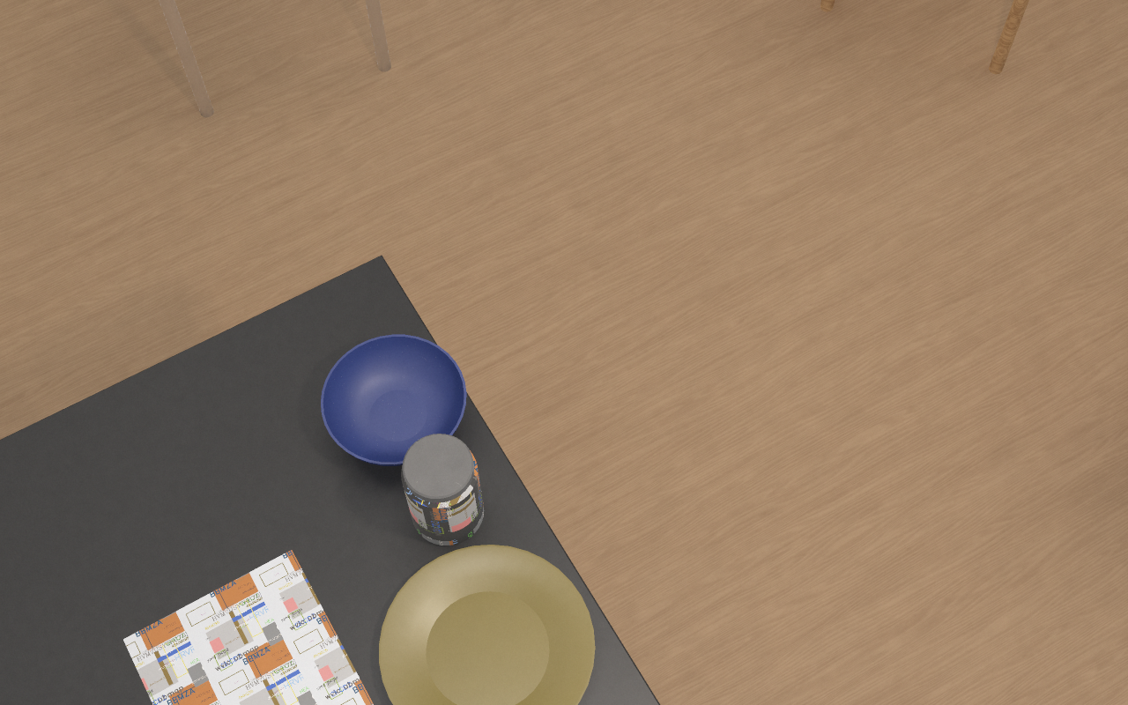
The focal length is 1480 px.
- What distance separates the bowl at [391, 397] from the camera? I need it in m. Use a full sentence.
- Along the camera's viewing axis, the bowl at [391, 397] is 1.80 m out.
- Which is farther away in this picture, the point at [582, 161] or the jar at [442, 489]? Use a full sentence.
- Comparing how far the point at [582, 161] and the jar at [442, 489] are from the camera, the farther is the point at [582, 161].
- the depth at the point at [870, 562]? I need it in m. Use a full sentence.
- The point at [870, 562] is at a depth of 2.57 m.
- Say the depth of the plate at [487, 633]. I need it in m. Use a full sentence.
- The distance from the camera to the plate at [487, 633] is 1.66 m.
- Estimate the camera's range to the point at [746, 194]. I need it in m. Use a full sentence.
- The camera sees the point at [746, 194] at a depth of 2.95 m.
